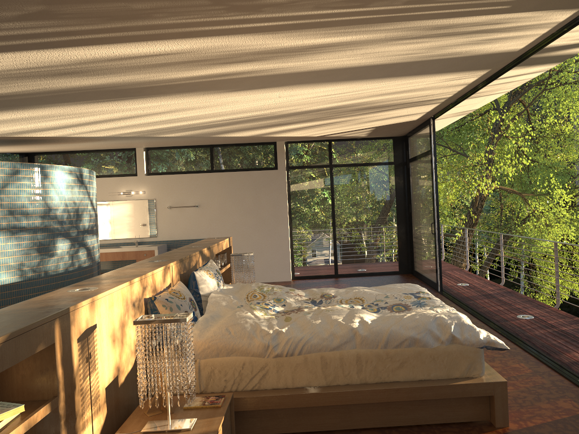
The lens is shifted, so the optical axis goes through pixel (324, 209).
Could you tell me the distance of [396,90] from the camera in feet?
14.7

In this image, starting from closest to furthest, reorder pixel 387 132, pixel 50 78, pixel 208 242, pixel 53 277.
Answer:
pixel 50 78
pixel 53 277
pixel 208 242
pixel 387 132

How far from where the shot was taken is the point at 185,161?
29.0 feet

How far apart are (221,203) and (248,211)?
0.49 m

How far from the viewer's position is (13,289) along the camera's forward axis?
3.35 metres

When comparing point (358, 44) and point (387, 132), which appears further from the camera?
point (387, 132)

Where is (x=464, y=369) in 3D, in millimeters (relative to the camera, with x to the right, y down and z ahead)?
(831, 949, 2968)

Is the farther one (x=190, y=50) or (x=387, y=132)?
(x=387, y=132)

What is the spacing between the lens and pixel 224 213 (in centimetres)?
880

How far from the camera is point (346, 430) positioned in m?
2.96

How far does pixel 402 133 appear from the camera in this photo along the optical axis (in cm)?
851

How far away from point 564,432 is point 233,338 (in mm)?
1957

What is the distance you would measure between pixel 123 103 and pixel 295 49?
3.78 ft

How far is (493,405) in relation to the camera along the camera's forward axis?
9.56ft

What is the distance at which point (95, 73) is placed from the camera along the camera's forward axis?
2.43m

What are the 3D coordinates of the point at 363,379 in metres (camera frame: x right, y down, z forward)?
(0.23, 1.01, 2.96)

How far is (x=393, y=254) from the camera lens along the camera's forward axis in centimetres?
902

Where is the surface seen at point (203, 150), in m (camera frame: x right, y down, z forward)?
(-2.14, -1.05, 8.86)

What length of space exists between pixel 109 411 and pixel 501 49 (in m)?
3.46

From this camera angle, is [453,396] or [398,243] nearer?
[453,396]

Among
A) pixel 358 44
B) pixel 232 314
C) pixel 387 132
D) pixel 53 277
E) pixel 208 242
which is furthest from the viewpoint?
pixel 387 132

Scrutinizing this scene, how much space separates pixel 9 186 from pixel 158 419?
1.98 m

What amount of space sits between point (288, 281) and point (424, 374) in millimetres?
6011
